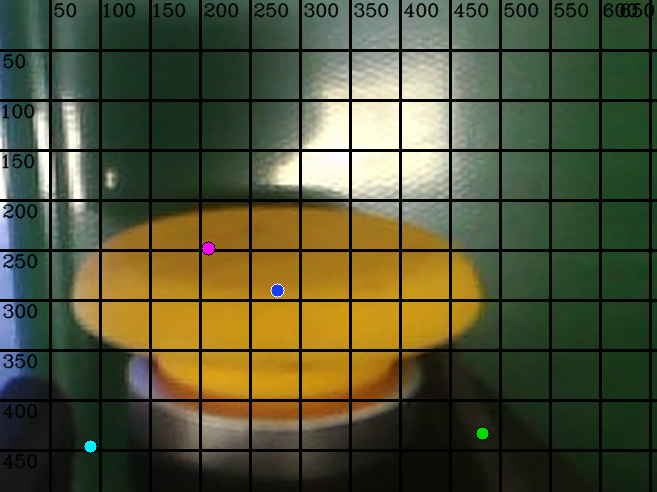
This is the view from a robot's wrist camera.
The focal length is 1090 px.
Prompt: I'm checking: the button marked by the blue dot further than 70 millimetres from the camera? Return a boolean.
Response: True

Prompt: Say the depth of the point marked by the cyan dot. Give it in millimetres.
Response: 147 millimetres

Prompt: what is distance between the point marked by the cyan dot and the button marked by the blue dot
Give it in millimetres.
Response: 53 millimetres

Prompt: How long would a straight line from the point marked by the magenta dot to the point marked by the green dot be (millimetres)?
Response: 36 millimetres

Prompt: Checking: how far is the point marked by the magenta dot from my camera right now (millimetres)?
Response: 120 millimetres

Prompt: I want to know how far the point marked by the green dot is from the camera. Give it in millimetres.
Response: 106 millimetres

